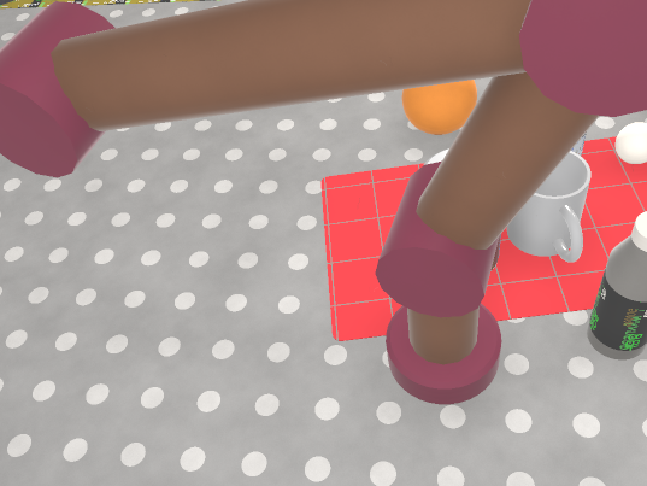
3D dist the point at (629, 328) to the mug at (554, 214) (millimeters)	123
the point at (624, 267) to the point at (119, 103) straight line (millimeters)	363
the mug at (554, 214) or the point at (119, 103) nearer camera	point at (119, 103)
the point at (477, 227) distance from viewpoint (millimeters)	394
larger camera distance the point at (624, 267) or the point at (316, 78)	point at (624, 267)
